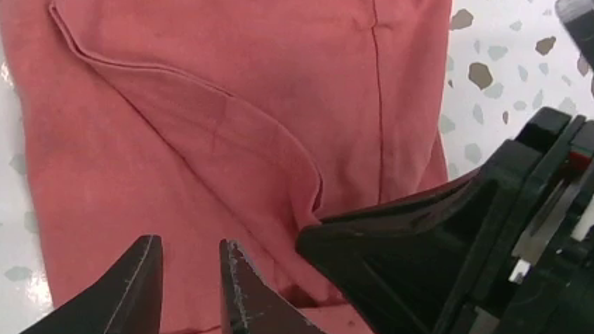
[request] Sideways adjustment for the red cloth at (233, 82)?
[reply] 1.6 centimetres to the right.
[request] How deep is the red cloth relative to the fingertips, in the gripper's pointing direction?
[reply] About 12.9 centimetres.
